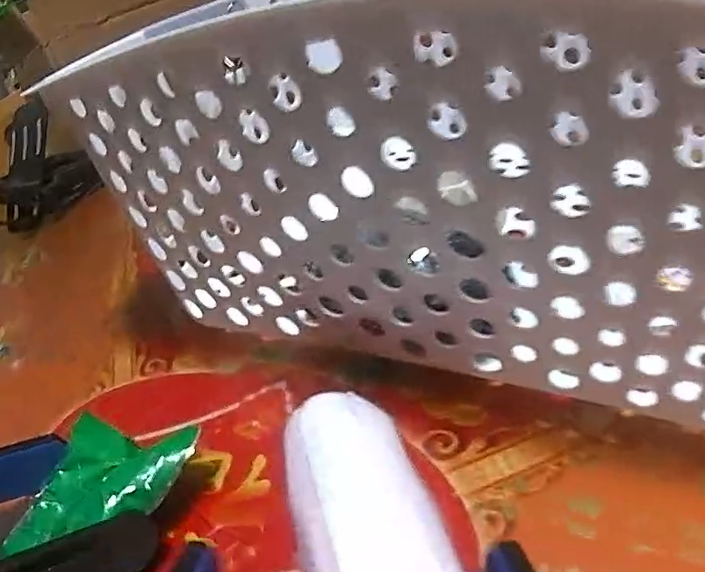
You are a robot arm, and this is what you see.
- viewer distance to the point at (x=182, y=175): 6 in
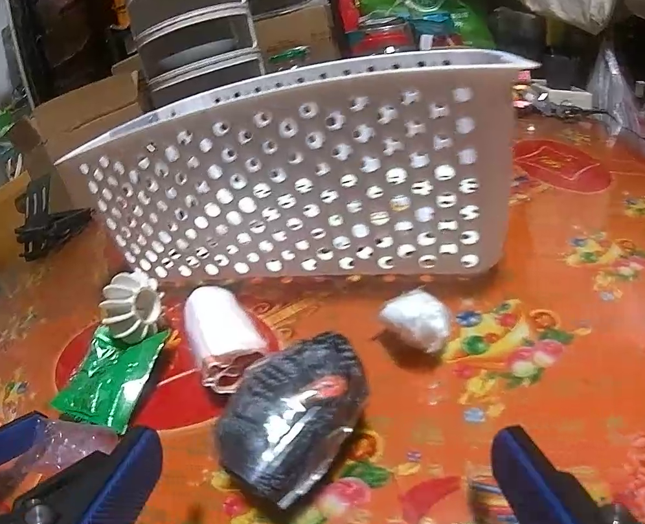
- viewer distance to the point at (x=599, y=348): 6 in
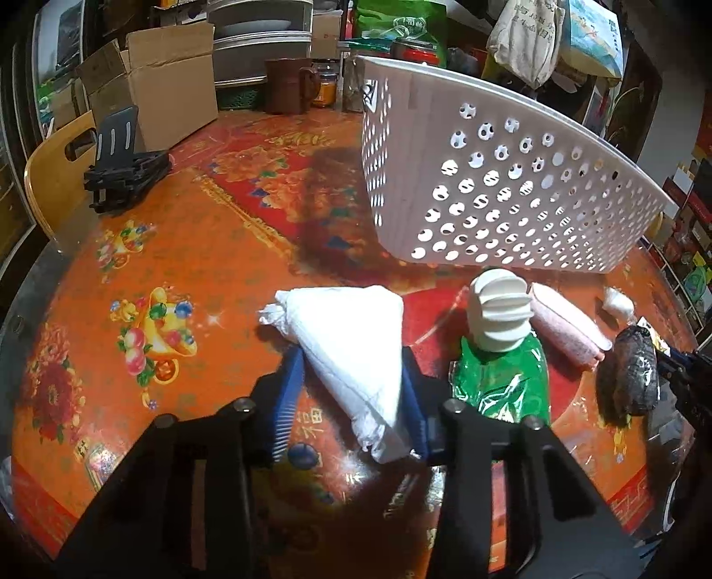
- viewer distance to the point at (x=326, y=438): 4 in
